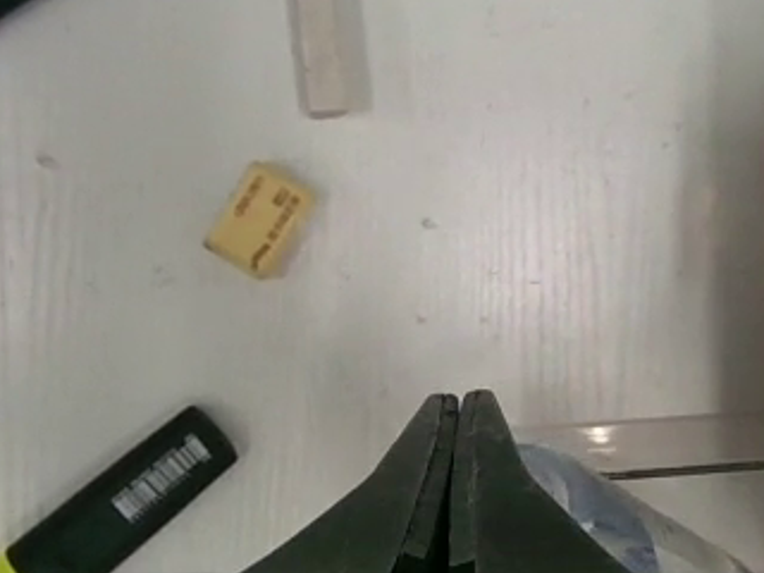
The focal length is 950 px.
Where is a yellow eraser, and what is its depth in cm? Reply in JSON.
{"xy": [256, 230], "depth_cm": 30.0}
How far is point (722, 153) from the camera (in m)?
0.334
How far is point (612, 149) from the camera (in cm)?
32.8
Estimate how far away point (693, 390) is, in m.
0.336
